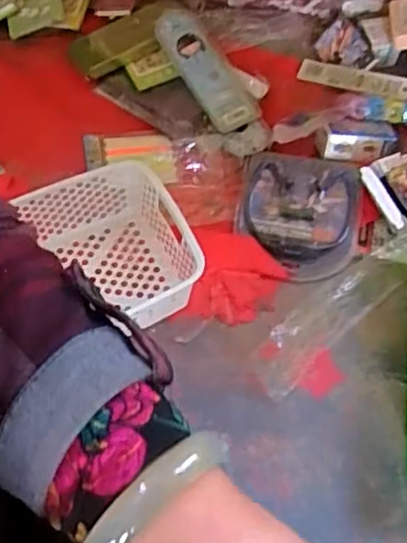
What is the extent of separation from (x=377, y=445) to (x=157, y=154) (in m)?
0.46

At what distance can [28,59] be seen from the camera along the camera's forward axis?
1.01 metres

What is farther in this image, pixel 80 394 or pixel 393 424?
pixel 393 424

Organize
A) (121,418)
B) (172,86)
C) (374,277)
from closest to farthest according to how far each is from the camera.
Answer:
1. (121,418)
2. (374,277)
3. (172,86)

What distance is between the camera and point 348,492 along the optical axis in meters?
0.78

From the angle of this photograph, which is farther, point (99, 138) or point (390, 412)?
point (99, 138)

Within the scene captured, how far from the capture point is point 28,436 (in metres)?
0.26

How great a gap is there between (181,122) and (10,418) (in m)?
0.73

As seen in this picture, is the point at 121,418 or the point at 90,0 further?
the point at 90,0

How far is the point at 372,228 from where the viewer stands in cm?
90.7

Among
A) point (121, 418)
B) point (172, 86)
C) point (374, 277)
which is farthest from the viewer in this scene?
point (172, 86)

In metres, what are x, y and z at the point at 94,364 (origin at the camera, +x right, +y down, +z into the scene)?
(-0.043, 0.036, 0.262)

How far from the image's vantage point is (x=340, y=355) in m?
0.83

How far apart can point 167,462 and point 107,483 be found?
23 millimetres

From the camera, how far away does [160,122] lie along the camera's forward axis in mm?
947

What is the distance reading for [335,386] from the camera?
82.1 centimetres

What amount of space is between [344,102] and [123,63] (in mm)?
326

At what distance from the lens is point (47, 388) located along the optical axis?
10.07 inches

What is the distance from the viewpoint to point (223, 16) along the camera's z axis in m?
1.04

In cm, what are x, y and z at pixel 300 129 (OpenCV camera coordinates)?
(13.4, -19.8, 93.1)

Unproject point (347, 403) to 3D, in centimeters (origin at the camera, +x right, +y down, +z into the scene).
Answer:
(16.9, 15.6, 81.8)

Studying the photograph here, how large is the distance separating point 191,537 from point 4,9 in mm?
954

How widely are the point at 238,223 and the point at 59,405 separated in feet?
2.17
